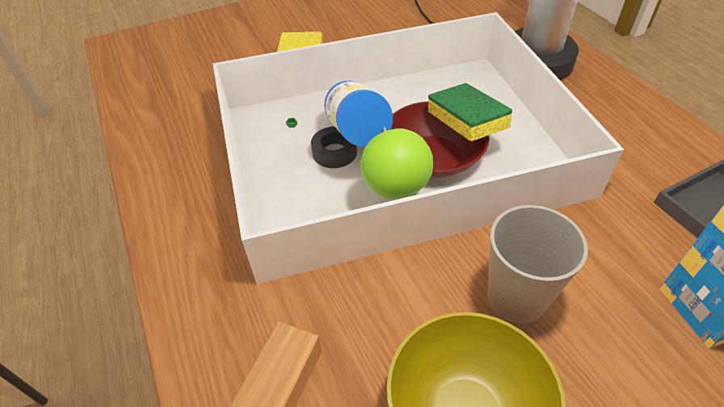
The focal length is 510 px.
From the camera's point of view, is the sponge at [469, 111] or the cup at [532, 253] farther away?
the sponge

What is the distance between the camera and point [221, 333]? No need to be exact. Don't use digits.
forty-nine centimetres

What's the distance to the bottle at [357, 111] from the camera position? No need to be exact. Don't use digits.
fifty-three centimetres

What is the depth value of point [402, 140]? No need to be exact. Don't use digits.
fifty centimetres

